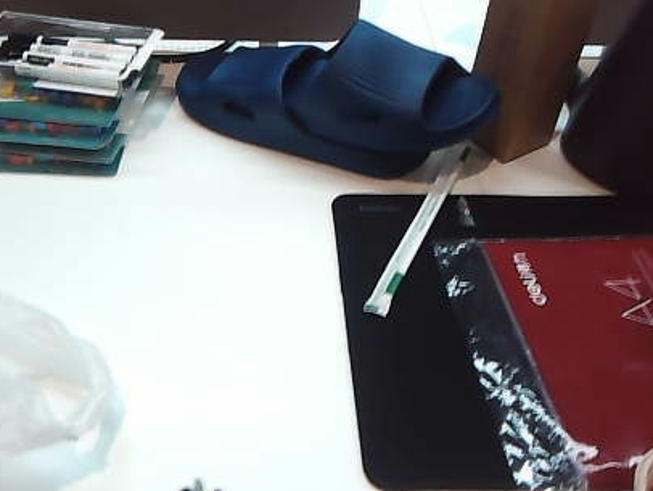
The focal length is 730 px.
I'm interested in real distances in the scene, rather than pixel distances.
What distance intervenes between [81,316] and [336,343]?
0.193 m

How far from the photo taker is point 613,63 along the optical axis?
0.672 meters

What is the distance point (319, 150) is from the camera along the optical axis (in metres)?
0.690

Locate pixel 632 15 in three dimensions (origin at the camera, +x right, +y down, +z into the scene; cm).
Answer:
(26.5, -20.0, 65.4)

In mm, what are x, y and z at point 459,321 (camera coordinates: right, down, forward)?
(99, 56, 561)

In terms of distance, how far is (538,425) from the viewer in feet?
1.637

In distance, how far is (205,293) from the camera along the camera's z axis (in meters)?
0.569

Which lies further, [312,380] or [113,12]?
[113,12]

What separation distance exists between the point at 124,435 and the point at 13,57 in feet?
1.326

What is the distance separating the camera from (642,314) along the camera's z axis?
0.573 metres

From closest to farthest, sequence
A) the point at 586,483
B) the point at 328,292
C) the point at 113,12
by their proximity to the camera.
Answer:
the point at 586,483 < the point at 328,292 < the point at 113,12

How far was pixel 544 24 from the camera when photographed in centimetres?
62.6

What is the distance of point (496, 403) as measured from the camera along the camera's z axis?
510 millimetres

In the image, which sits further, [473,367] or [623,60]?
[623,60]

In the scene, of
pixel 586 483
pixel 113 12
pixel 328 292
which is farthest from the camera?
pixel 113 12

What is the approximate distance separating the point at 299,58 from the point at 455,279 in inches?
10.55

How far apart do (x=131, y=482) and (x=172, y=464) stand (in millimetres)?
27

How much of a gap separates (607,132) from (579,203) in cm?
7.1

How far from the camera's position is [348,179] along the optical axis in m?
0.687

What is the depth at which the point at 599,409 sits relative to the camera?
0.510m

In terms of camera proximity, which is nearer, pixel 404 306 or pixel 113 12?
pixel 404 306

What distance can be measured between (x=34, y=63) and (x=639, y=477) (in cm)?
59.3

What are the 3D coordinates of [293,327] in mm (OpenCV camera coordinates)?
(-25, 61, 550)
